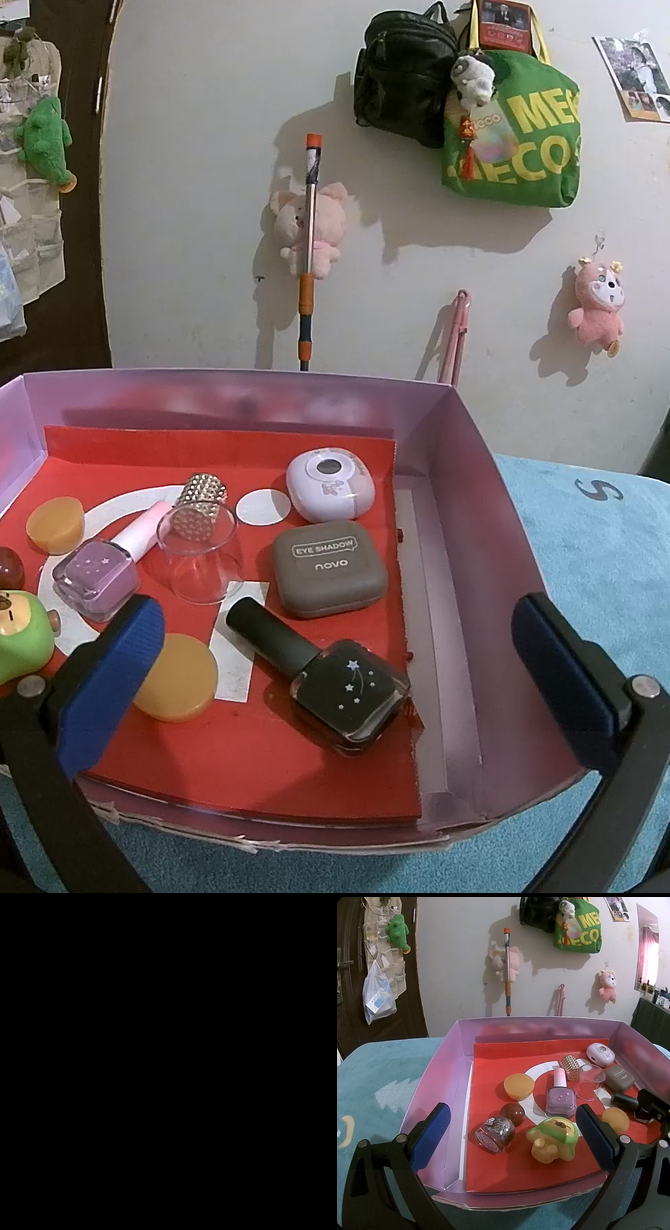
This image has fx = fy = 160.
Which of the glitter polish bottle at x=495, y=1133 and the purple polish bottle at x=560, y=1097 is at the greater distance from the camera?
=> The purple polish bottle.
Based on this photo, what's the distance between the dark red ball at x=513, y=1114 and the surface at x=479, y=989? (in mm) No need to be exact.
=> 1069 mm.
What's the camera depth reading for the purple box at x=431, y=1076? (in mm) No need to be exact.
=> 142 mm.
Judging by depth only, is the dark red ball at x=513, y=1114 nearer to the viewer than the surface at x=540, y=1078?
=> Yes.
